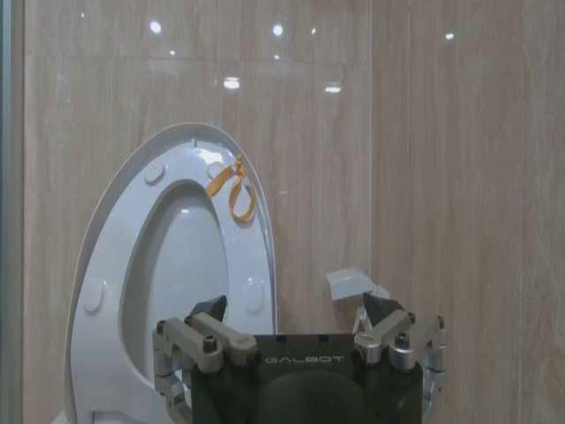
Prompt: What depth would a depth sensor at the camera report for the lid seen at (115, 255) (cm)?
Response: 54.8

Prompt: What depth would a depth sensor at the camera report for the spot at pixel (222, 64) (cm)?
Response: 87.6

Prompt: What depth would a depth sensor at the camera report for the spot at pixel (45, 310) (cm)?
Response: 79.7

